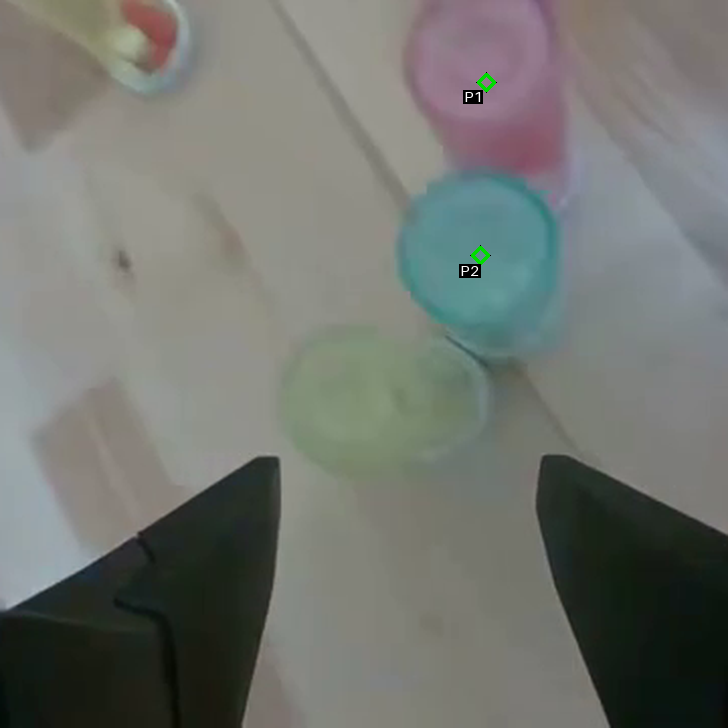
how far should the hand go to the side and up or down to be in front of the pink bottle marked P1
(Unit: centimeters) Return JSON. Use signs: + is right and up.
{"right_cm": 0.9, "up_cm": 6.1}

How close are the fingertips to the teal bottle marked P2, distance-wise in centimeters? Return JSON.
{"estimate_cm": 3.9}

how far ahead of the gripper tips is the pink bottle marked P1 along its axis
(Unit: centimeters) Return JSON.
{"estimate_cm": 0.5}

